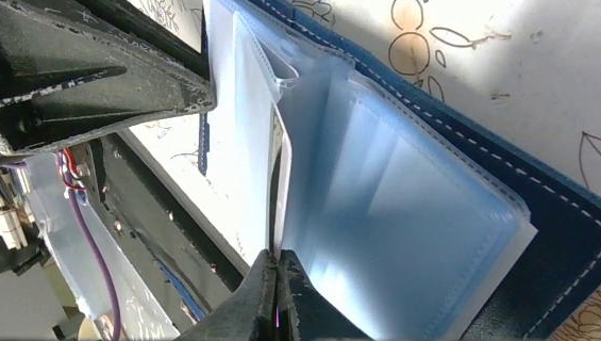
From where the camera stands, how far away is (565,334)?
0.373ft

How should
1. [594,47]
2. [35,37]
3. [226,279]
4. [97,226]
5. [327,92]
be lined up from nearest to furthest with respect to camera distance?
[594,47] → [327,92] → [35,37] → [226,279] → [97,226]

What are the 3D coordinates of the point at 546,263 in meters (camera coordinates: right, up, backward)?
(0.053, -0.020, -0.100)

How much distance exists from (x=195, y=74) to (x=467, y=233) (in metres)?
0.12

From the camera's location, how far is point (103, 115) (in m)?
0.18

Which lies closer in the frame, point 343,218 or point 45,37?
point 343,218

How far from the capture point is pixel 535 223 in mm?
99

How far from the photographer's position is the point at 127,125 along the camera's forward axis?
17.9cm

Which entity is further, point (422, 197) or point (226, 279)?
point (226, 279)

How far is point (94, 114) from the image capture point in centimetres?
17.8

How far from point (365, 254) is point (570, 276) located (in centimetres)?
5.0

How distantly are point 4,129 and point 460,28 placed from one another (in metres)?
0.16

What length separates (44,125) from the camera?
177 mm

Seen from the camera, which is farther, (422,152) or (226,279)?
(226,279)

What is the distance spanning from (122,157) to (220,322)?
0.27 metres

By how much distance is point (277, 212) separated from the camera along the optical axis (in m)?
0.13

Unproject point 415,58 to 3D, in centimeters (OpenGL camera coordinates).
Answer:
(2.9, 2.9, -12.1)

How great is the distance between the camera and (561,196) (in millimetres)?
97

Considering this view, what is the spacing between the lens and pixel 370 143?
0.12m

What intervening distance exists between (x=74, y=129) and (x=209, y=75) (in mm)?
57

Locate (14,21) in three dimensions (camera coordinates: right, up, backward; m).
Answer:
(-0.093, 0.048, -0.148)

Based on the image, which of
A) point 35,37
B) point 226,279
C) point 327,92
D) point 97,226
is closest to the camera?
point 327,92
